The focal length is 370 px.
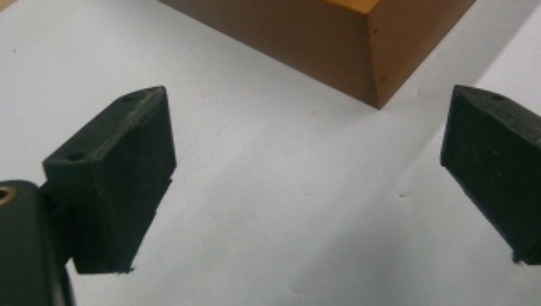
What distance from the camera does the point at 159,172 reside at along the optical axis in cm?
9.9

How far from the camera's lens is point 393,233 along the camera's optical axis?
12.6 cm

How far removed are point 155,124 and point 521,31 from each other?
0.154 metres

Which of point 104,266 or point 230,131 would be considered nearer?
point 104,266

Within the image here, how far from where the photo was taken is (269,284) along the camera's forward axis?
5.18 inches

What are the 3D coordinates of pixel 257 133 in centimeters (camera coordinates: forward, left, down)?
(16.8, 0.5, -0.9)

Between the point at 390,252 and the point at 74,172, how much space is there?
97 millimetres

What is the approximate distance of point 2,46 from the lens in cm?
29.8

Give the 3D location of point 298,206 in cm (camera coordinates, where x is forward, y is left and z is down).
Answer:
(14.3, -1.1, 2.0)

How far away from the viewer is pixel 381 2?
11.5cm

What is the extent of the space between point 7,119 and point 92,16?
96mm

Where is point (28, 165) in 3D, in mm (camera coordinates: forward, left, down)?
(209, 132, 7)

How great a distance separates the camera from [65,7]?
30.0 centimetres

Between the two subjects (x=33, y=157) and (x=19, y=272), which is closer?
(x=19, y=272)

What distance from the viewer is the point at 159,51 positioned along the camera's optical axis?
8.86 inches

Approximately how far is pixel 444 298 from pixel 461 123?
0.056 metres

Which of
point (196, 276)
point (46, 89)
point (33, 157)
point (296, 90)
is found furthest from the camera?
point (46, 89)

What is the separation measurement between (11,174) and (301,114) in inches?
6.48

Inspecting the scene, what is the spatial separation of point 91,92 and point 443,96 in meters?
0.196

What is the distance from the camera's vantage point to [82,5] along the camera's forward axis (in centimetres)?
29.2

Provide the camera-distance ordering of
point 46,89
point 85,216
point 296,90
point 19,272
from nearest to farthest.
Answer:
point 19,272 → point 85,216 → point 296,90 → point 46,89

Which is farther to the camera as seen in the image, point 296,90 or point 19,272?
point 296,90

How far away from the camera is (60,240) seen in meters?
0.072
